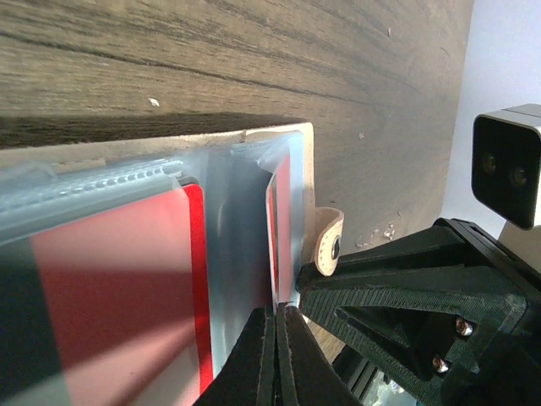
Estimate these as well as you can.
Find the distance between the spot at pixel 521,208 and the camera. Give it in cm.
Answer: ~13.4 centimetres
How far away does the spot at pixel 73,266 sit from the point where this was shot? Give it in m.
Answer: ~0.066 metres
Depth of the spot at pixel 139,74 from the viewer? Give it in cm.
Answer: ~7.9 centimetres
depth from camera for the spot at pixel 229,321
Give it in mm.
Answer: ~112 millimetres
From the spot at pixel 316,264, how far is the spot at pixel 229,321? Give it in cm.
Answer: ~4.2 centimetres
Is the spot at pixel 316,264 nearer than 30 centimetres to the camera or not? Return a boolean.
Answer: true
